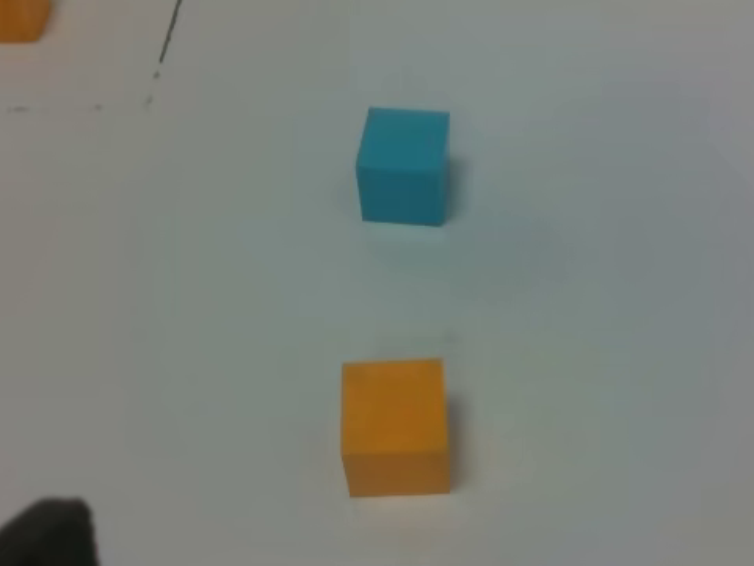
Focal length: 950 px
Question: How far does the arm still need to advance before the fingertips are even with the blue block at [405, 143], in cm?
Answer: 34.8

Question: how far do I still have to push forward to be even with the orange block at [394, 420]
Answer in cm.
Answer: 21.7

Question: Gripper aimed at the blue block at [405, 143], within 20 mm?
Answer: no

